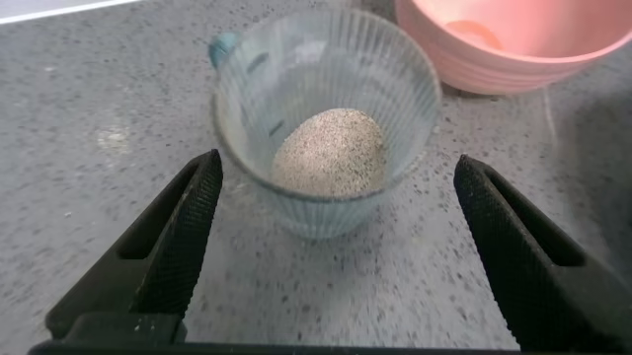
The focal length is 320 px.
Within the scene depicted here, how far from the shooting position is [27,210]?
8.32 inches

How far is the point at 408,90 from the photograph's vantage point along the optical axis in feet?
0.451

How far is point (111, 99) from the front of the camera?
0.244 meters

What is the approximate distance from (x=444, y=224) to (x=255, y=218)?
0.403 feet

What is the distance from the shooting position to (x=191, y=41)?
0.262 metres

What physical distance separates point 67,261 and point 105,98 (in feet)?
0.404

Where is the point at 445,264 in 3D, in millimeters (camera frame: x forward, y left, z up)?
(196, -84, -55)

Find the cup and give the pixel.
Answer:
(326,118)

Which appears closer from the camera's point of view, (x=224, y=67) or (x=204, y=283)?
(x=224, y=67)

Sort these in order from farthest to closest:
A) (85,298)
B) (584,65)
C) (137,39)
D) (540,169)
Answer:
1. (137,39)
2. (540,169)
3. (584,65)
4. (85,298)

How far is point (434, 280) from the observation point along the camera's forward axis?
0.193 metres

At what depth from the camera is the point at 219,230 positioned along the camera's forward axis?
0.206 m

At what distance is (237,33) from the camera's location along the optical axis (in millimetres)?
265

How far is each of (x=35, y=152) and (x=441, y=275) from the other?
0.291m

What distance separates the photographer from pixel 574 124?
0.757 feet

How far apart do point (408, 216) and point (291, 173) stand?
8.1cm

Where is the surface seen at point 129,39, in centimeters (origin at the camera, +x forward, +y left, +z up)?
(26.5, 15.1, 11.4)

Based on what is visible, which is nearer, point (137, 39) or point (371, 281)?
point (371, 281)
